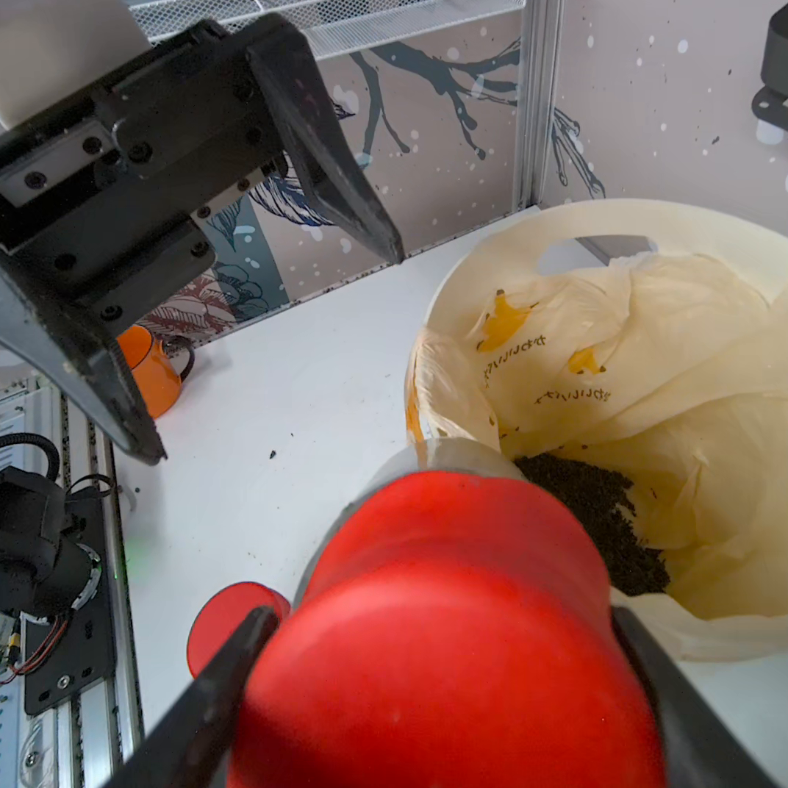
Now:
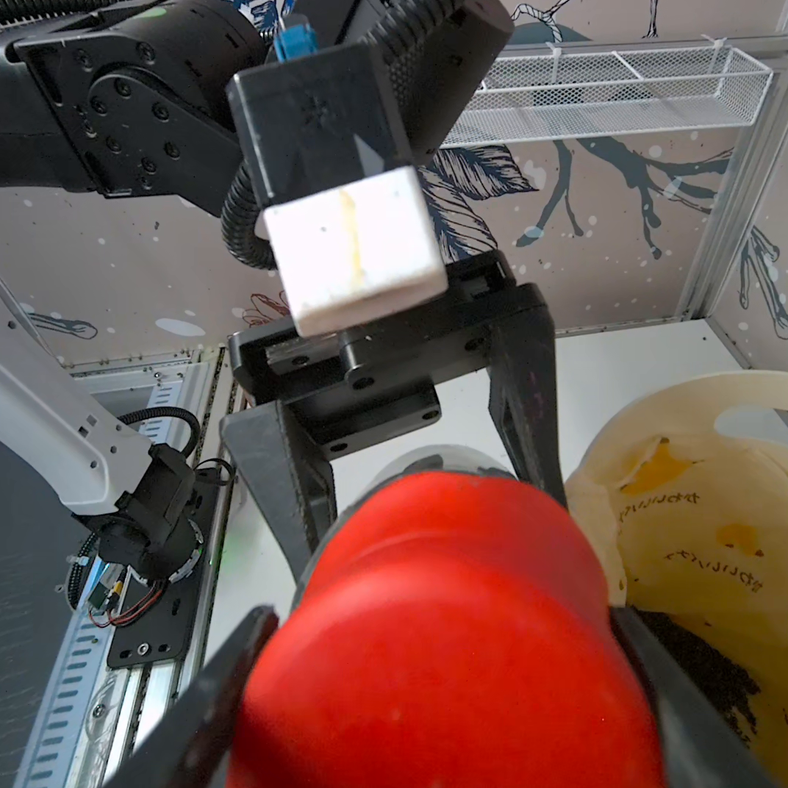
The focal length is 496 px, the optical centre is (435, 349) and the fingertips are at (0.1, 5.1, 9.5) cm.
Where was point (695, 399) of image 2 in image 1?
[514, 248]
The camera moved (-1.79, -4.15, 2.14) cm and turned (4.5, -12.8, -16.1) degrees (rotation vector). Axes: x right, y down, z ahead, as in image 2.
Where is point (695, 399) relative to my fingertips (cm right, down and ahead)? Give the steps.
Match in image 1: (514, 248)
Lens distortion: small, but non-square pixels can throw off triangulation
Depth ≈ 30.6 cm
Right of the camera ≈ 16.0 cm
Down from the camera ≈ 2.9 cm
From the fingertips = (right, down, depth) - fingertips = (16.0, 2.9, 30.6) - (0.1, 5.1, 9.5) = (15.9, -2.2, 21.1) cm
Would closing now pinch that exact spot? no
